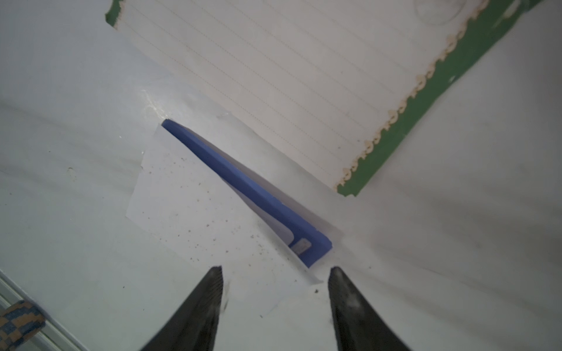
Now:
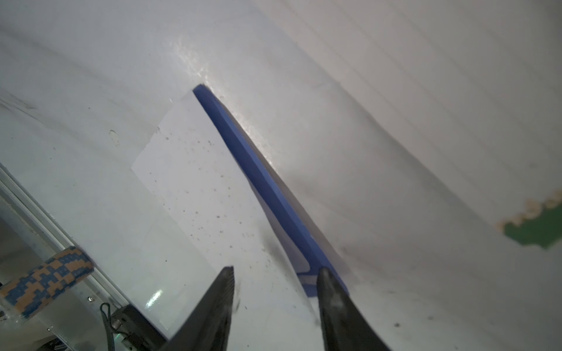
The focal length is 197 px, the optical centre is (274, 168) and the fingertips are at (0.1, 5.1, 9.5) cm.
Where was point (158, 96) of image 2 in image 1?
[111, 134]
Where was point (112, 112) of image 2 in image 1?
[71, 152]
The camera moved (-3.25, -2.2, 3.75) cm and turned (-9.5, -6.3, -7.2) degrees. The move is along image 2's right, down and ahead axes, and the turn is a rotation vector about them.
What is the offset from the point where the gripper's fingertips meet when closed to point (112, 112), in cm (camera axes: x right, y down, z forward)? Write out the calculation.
Same point in image 1: (71, 152)
Lens distortion: small, but non-square pixels can throw off triangulation
Estimated depth ≈ 12.1 cm
Right of the camera ≈ -10.0 cm
Down from the camera ≈ -3.2 cm
From the fingertips = (right, down, depth) − fingertips = (-10.0, -3.2, 12.1) − (0.1, 5.1, 9.5) = (-10.1, -8.3, 2.6) cm
Between the fingers? no
